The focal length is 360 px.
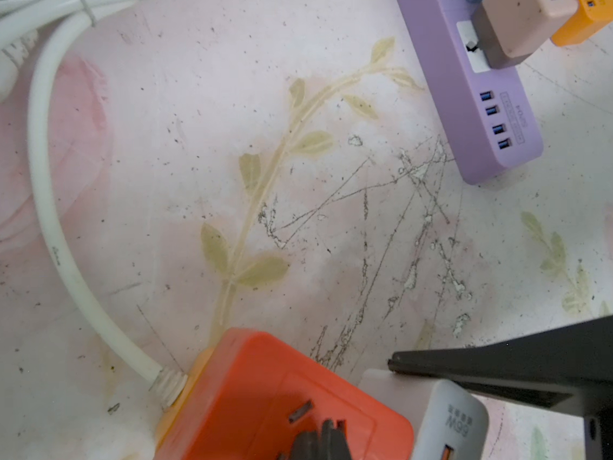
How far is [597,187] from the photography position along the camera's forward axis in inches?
11.95

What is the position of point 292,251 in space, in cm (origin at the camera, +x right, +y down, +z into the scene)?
(-0.8, 1.1, 20.2)

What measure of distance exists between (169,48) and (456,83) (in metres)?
0.176

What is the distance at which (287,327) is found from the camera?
192mm

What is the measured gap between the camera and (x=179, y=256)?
0.182 meters

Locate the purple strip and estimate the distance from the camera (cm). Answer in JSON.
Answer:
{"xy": [474, 78], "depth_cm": 23.4}

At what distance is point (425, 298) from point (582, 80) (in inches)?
10.15

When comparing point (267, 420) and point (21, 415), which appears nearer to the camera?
point (267, 420)

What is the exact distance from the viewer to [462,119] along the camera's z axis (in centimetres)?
24.3

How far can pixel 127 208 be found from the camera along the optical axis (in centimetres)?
17.8

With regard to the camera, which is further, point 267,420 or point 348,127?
point 348,127

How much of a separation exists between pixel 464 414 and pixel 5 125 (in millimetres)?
222

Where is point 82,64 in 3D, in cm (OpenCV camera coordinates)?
(-10.9, -7.5, 18.4)

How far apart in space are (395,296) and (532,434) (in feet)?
0.436

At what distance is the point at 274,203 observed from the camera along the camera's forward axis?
0.668ft

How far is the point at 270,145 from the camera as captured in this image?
0.688ft

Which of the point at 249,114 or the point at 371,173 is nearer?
the point at 249,114

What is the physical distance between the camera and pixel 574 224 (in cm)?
28.5
